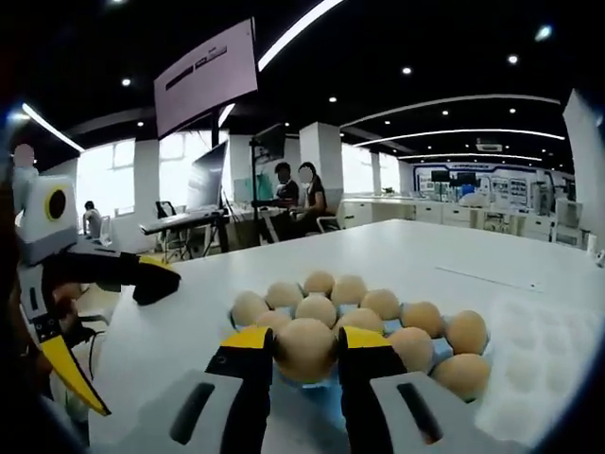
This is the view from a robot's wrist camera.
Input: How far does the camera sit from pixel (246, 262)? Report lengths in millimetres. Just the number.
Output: 468
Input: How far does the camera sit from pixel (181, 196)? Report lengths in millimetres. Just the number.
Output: 3842
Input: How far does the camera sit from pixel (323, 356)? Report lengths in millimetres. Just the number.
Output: 96
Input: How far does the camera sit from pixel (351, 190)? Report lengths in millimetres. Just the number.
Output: 5704
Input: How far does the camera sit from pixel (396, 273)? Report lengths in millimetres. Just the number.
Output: 353
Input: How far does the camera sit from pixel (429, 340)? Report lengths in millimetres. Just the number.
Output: 103
